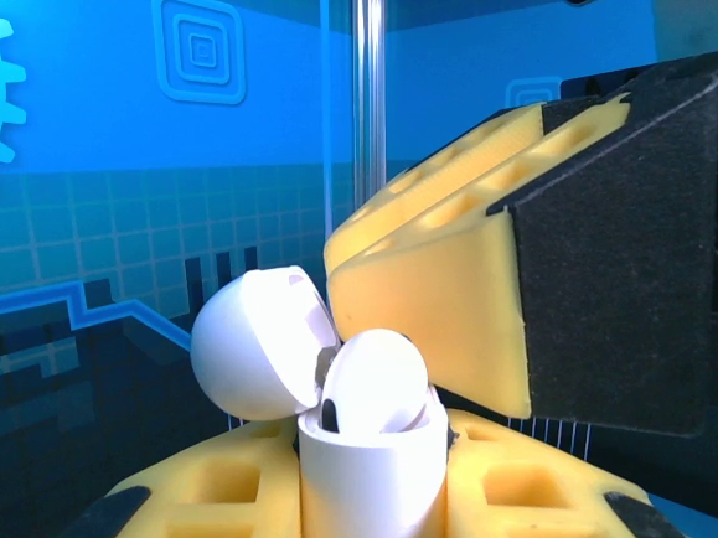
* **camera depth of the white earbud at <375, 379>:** 0.067m
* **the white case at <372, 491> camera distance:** 0.061m
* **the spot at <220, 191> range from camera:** 0.598m
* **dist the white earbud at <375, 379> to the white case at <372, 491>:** 0.014m
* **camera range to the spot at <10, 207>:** 0.435m
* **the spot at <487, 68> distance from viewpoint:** 0.637m
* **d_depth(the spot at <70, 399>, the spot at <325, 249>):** 0.379m
